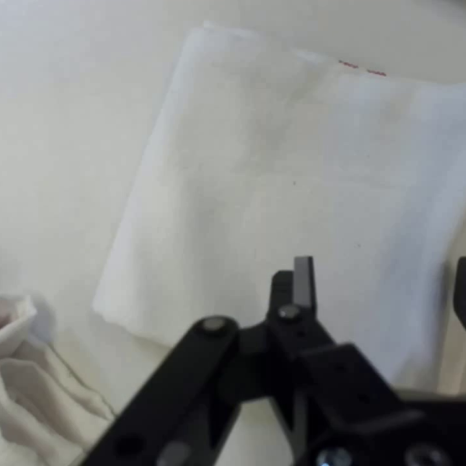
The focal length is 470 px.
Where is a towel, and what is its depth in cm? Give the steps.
Pixel: (298, 188)
Opposite edges: (136, 175), (457, 235)
Size in pixels = sqrt((457 - 136)^2 + (235 - 175)^2) = 327 px
Physical size: about 14.7 cm
Distance = focal length * physical size / size in pixels = 470 * 14.7 / 327 = 21.1 cm
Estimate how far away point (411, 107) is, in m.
0.209
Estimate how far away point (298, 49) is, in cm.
23.1
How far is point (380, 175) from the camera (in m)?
0.210
